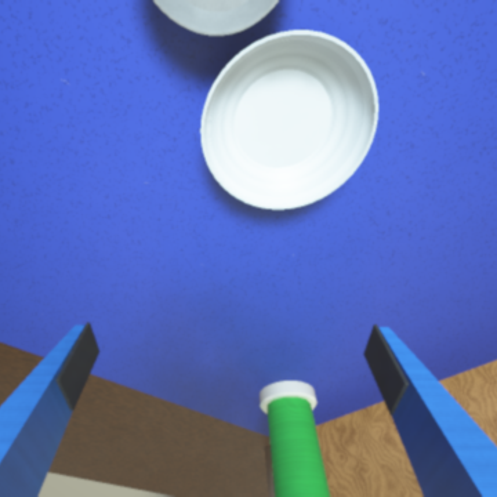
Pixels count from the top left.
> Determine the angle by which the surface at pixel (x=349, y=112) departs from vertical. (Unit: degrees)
50
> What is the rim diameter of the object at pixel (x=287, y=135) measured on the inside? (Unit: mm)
111
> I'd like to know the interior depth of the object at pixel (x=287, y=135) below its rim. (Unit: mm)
24
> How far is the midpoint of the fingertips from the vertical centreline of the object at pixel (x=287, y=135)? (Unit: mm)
41
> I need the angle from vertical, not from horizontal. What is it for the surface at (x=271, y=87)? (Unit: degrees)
90
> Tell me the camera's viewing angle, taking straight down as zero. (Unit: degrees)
40
